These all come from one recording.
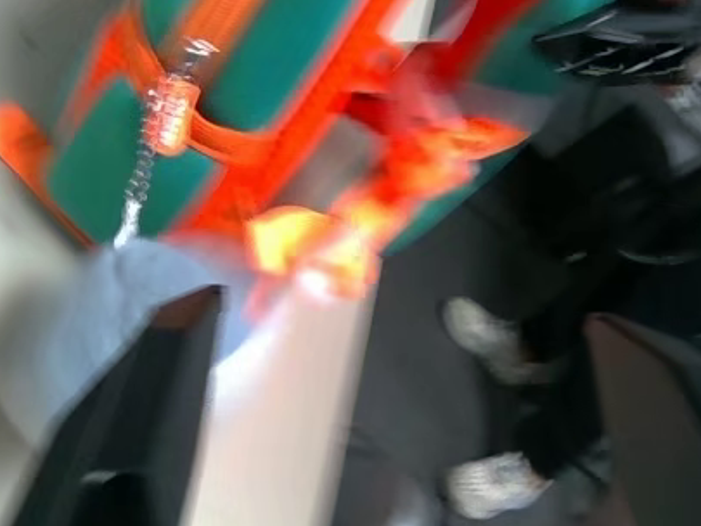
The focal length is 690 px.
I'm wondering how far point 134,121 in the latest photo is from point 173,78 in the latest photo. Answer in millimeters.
approx 25 millimeters

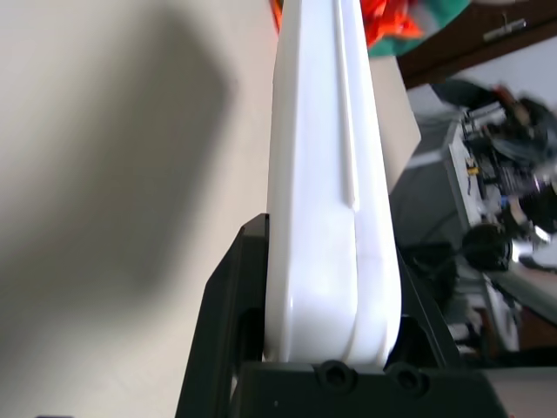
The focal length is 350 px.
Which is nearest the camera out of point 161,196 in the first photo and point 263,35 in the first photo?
Point 263,35 in the first photo sits closer.

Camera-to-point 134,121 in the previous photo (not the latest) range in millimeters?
Maybe 254 millimeters.

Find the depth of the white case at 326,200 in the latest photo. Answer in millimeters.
Somewhere near 86 millimeters.

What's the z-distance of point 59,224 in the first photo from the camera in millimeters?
Somewhere near 314 millimeters.

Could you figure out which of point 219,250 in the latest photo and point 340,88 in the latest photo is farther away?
The more distant is point 219,250 in the latest photo.

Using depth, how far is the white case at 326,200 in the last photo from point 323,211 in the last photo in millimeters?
Around 3 millimeters, point to point.

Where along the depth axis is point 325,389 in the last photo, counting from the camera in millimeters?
Looks like 60 millimeters.

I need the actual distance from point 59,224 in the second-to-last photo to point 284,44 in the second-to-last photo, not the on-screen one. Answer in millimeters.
Straight line: 149 millimeters.

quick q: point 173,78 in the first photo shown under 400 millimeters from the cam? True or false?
True.

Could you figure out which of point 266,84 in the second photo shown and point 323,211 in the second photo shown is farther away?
Point 266,84 in the second photo shown, I'd say.

